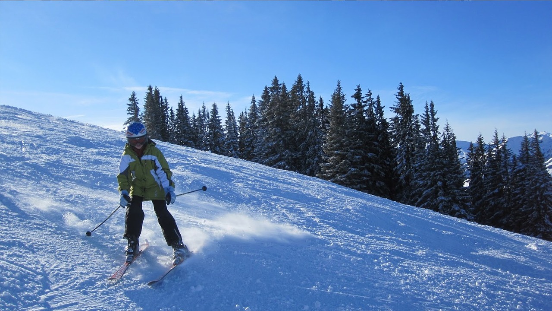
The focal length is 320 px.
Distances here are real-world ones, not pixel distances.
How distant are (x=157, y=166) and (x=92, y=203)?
2.45 metres

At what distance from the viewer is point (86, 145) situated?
12.0 metres

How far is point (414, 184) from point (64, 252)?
33902mm

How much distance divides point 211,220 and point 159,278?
2.30m

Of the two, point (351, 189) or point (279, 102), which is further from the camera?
point (279, 102)

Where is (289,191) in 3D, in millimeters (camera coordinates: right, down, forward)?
(417, 1105, 9766)

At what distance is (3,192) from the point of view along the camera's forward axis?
19.4 ft

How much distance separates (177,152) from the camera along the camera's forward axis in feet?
45.1

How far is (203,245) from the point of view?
4852 millimetres

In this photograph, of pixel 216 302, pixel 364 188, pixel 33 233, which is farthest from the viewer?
pixel 364 188

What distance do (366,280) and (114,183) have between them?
21.2 feet

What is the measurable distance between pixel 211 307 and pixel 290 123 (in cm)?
3794

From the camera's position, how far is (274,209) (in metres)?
7.57

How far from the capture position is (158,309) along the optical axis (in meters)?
3.52

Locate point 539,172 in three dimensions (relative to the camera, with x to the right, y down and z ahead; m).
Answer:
(28.95, 1.92, 35.00)

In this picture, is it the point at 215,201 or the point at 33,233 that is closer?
the point at 33,233

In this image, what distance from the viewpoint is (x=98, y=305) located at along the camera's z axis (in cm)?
345

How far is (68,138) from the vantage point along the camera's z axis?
40.2 ft

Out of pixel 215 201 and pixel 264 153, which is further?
pixel 264 153

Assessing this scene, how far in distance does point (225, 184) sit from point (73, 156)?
16.3ft

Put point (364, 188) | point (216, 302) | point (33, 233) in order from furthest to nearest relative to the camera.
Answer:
point (364, 188) → point (33, 233) → point (216, 302)

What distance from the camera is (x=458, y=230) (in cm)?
830

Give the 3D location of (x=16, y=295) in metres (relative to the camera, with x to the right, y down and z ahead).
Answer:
(-2.75, 1.48, 3.37)
